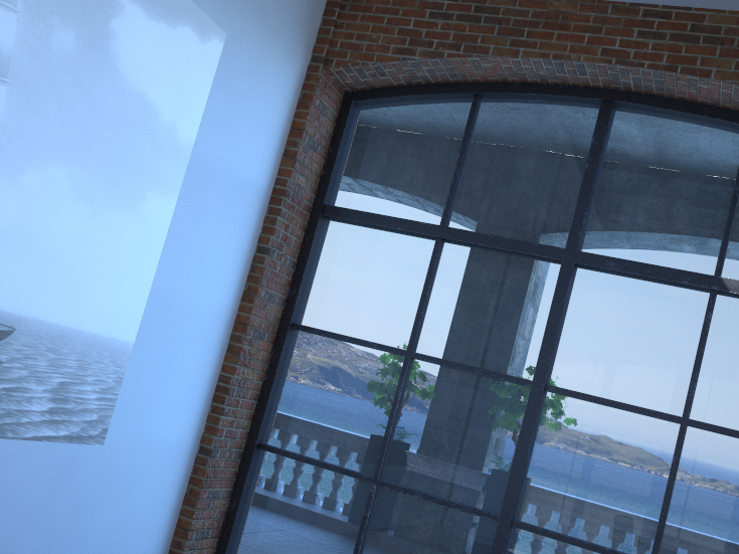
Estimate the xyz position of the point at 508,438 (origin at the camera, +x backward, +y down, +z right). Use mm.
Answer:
(-5415, 991, 850)

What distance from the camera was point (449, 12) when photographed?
5688 millimetres

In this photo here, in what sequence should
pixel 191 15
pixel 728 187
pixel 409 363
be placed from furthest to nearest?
pixel 409 363
pixel 728 187
pixel 191 15

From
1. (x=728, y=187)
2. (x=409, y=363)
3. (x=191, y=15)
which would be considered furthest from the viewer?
(x=409, y=363)

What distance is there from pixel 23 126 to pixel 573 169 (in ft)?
10.8

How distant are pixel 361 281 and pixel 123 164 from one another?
2.01m

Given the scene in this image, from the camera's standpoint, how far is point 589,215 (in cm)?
555

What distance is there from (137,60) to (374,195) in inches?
83.2

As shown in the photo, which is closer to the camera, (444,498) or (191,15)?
(191,15)

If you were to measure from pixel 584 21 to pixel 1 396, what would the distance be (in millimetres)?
3833

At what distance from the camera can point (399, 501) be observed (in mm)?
5571

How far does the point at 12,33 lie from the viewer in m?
3.70

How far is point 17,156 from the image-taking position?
385 centimetres

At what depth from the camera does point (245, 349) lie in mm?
5700

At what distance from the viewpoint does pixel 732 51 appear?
5002mm

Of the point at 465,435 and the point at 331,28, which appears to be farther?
the point at 331,28

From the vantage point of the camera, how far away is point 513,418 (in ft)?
17.8

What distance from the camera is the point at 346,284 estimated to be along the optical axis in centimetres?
602

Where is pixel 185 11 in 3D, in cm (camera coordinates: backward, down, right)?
(-468, -138, -95)

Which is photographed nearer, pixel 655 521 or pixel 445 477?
pixel 655 521

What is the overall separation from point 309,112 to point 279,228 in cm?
79

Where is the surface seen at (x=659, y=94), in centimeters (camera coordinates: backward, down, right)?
(-545, -112, 177)

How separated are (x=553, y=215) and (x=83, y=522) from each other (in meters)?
3.29
